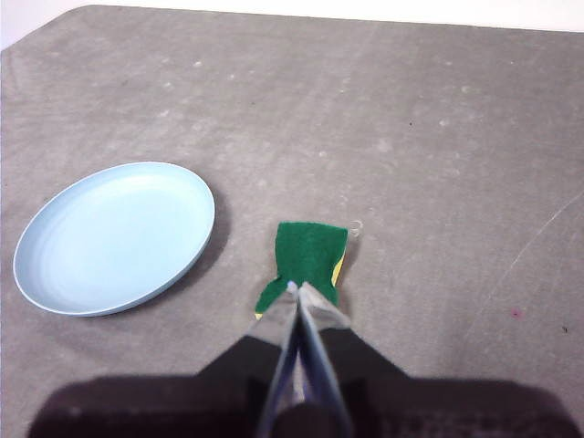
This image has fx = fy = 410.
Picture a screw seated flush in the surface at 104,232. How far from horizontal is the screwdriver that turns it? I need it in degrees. 89 deg
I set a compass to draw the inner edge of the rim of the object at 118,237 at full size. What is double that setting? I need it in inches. 7.6 inches
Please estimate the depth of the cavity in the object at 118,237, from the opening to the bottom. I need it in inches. 0.8 inches
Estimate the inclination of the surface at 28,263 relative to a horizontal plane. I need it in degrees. 32 deg
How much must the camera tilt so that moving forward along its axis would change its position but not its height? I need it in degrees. 48 deg
